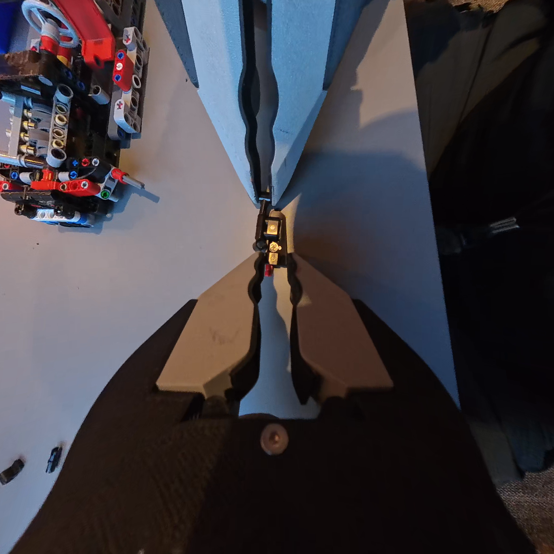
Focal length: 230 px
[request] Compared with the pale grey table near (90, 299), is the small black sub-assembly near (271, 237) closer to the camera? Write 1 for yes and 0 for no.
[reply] 1
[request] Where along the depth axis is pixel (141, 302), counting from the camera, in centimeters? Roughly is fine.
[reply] 17
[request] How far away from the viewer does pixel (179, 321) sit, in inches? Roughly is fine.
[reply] 3
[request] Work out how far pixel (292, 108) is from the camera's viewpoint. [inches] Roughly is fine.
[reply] 4
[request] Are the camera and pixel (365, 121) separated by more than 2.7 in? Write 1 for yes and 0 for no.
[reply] 1
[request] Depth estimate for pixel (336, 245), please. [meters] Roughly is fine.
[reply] 0.15
